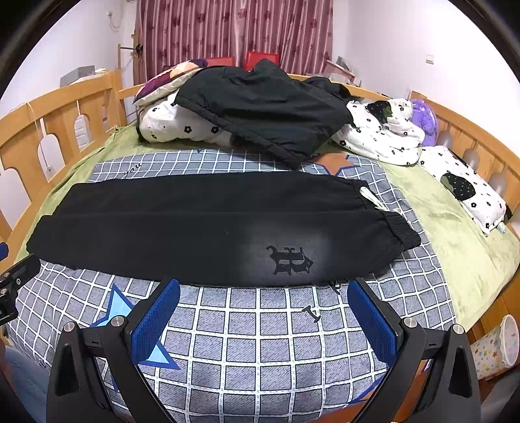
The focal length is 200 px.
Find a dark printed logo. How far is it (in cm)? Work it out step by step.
Location: (289, 260)
Opposite edges: (272, 260), (312, 261)
Apparent size = √((312 − 272)² + (261 − 260)²) = 40 px
Real size ≈ 6.3 cm
Distance = focal length × real size ÷ apparent size = 200 × 6.3 ÷ 40 = 31.5 cm
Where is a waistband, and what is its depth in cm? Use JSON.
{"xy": [400, 231], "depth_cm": 32.3}
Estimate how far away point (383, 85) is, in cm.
130.3
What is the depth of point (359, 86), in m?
1.69
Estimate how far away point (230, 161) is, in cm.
56.1
